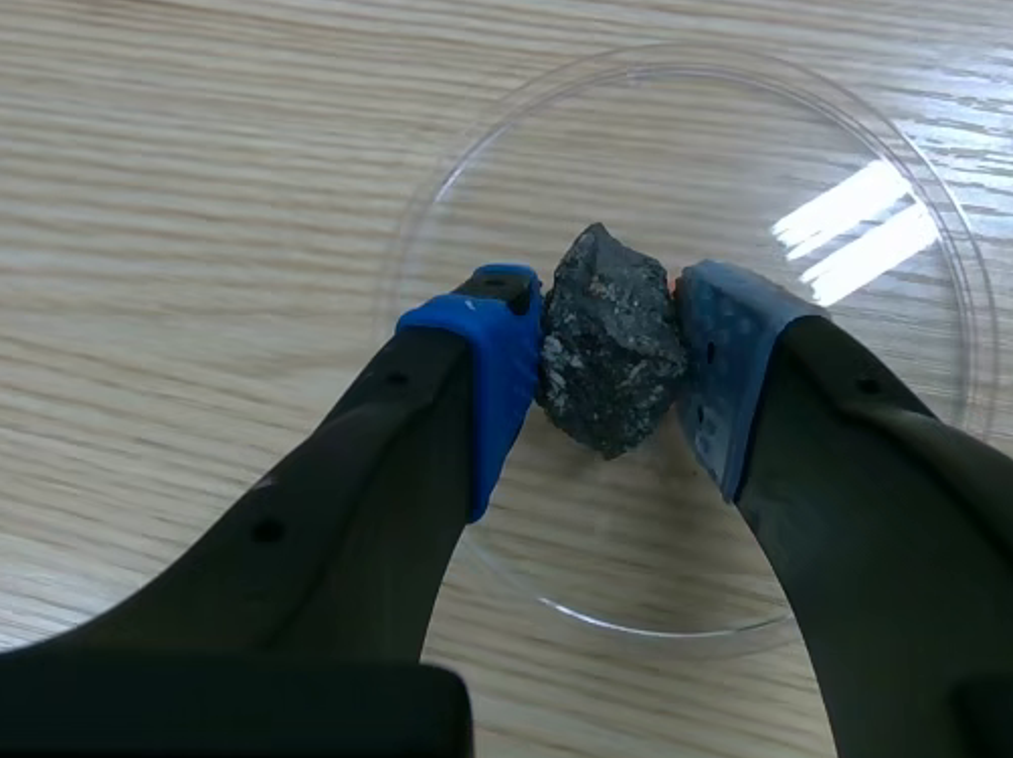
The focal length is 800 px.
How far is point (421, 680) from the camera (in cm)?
5.1
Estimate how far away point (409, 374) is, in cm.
10.1
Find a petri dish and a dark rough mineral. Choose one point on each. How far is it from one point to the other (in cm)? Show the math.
Petri dish: at (706, 152), depth ≈ 13.7 cm
Dark rough mineral: at (613, 364), depth ≈ 13.1 cm
Difference in the image plane ≈ 4.0 cm
Depth difference = 13.7 − 13.1 = 0.6 cm
Distance = √(difference in the image plane² + depth difference²) = √(4.0² + 0.6²) = 4.0 cm
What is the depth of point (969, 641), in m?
0.072
